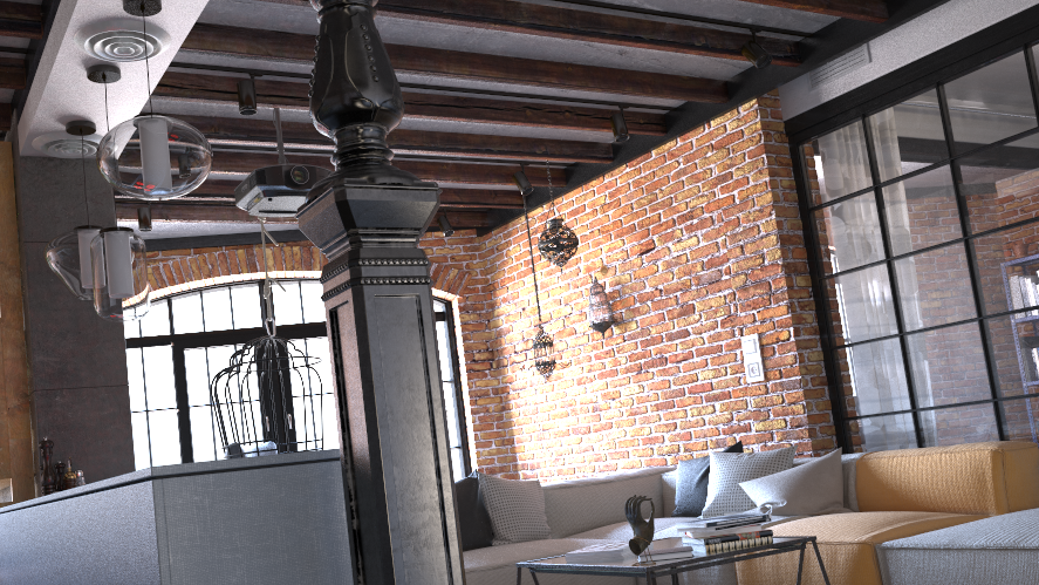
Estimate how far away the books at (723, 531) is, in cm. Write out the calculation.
Opposite edges: (684, 535), (761, 530)
Physical size ≈ 27.2 cm
Size in pixels = √((761 − 684)² + (535 − 530)²) = 77 px
Focal length ≈ 1040 px
Distance = focal length × physical size / size in pixels = 1040 × 27.2 / 77 = 367.4 cm
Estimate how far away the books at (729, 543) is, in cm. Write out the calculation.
Opposite edges: (685, 545), (773, 539)
Physical size ≈ 31.1 cm
Size in pixels = √((773 − 685)² + (545 − 539)²) = 88 px
Distance = focal length × physical size / size in pixels = 1040 × 31.1 / 88 = 367.5 cm
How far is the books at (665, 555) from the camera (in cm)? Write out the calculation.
Opposite edges: (641, 554), (693, 556)
Physical size ≈ 17.5 cm
Size in pixels = √((693 − 641)² + (556 − 554)²) = 52 px
Distance = focal length × physical size / size in pixels = 1040 × 17.5 / 52 = 350.0 cm
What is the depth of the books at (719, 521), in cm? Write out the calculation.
Opposite edges: (679, 526), (768, 517)
Physical size ≈ 31.4 cm
Size in pixels = √((768 − 679)² + (526 − 517)²) = 89 px
Distance = focal length × physical size / size in pixels = 1040 × 31.4 / 89 = 366.9 cm
